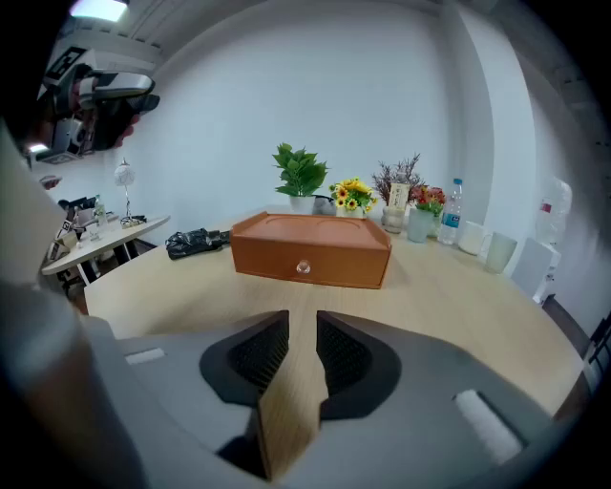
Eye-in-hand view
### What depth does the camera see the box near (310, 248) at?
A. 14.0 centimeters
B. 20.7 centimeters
B.

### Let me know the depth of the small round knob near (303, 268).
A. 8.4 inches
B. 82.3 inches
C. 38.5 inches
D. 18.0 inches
A.

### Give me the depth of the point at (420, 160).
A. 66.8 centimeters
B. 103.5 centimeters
A.

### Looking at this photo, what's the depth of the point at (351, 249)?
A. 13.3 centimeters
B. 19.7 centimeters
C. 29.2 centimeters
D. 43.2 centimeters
B.

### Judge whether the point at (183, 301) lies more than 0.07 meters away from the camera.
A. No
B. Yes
B.

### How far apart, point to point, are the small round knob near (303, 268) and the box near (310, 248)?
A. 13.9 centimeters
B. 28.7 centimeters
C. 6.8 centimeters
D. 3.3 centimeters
D.

